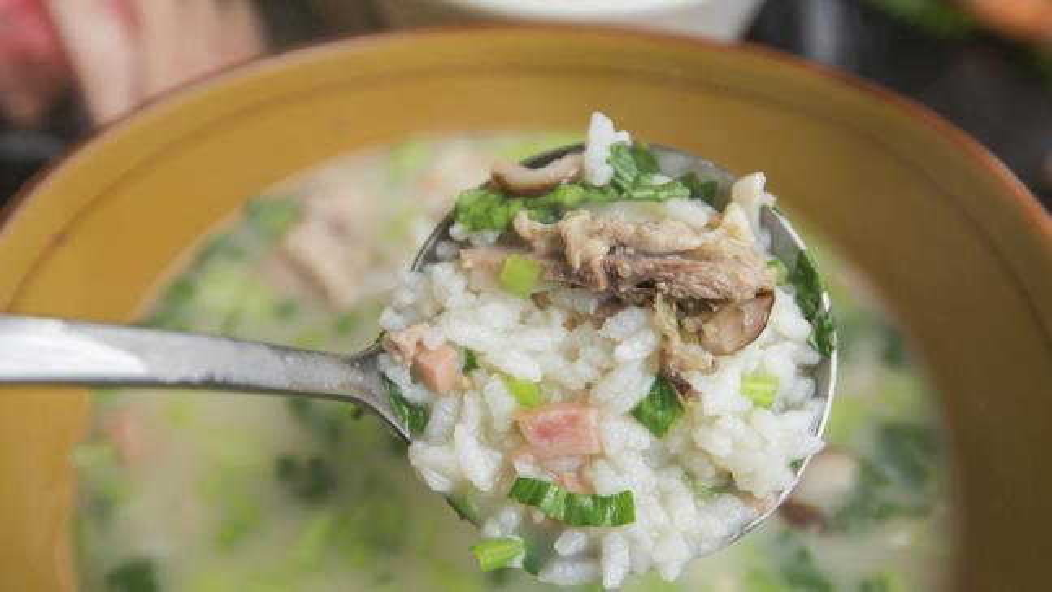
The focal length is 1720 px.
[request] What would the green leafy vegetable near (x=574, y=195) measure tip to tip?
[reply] Approx. 4.2 centimeters.
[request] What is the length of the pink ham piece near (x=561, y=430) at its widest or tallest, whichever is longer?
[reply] Approx. 1.2 centimeters.
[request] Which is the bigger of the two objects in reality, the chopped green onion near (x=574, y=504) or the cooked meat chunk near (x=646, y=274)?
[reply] The cooked meat chunk.
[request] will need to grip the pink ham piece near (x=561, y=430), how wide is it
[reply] Approx. 0.8 centimeters.
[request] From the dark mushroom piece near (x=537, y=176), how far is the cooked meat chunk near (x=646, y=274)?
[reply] Approx. 3.1 centimeters.
